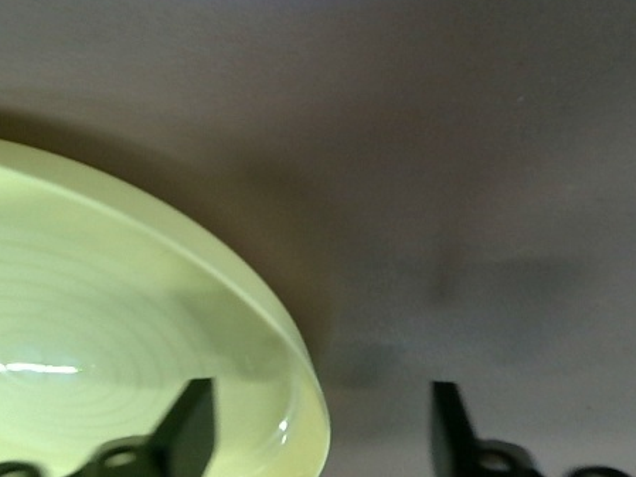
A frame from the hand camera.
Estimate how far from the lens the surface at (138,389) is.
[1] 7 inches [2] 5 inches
1

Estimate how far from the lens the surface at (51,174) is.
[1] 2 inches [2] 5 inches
2

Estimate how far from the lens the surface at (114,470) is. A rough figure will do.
5 inches

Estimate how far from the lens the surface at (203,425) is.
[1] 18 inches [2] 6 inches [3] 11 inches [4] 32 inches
2

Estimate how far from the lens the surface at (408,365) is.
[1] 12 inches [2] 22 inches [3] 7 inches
3

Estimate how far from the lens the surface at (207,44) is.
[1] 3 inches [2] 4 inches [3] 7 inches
2

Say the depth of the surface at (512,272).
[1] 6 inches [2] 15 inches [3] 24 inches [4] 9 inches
1

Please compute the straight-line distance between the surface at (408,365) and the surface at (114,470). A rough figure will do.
3 inches

